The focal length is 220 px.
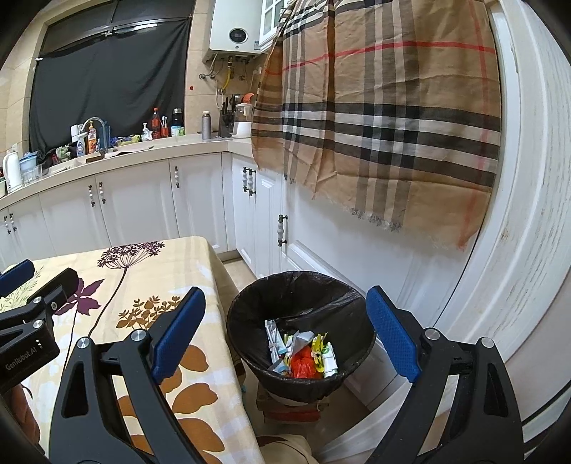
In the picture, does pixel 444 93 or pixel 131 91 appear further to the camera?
pixel 131 91

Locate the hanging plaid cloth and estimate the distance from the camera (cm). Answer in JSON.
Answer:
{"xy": [385, 118], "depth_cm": 29.1}

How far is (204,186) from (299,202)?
2.333 ft

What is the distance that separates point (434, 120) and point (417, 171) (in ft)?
0.28

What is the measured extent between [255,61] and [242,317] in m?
1.72

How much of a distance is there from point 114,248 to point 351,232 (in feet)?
1.84

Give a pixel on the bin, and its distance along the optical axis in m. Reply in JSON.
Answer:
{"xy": [246, 307], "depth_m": 0.429}

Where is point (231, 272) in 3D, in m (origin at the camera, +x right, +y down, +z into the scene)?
(-0.343, 0.263, 1.325)

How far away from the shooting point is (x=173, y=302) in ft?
0.94

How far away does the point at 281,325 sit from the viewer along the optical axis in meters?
0.47

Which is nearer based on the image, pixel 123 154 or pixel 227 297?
pixel 227 297

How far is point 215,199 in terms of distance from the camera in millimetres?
1213

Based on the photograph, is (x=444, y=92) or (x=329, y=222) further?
(x=329, y=222)

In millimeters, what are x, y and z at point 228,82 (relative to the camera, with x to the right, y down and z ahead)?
(-429, -1087, 1313)

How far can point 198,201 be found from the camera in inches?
45.98

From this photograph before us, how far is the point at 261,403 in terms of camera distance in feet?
1.40

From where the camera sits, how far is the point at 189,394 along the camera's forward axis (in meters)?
0.17

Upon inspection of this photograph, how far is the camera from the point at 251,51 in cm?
111.7

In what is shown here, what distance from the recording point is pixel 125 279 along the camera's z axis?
0.32 m
